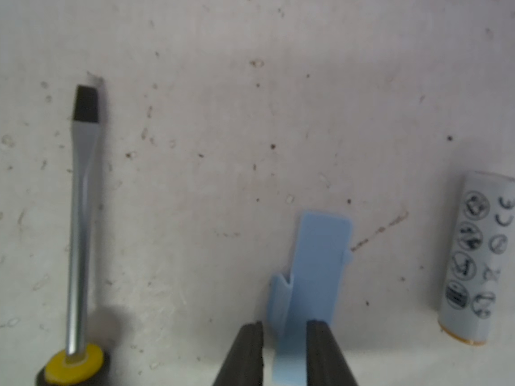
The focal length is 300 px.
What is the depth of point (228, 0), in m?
0.084
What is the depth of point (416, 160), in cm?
9.5
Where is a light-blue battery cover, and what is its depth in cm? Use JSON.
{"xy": [318, 259], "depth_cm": 9.7}
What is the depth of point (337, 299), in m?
0.100
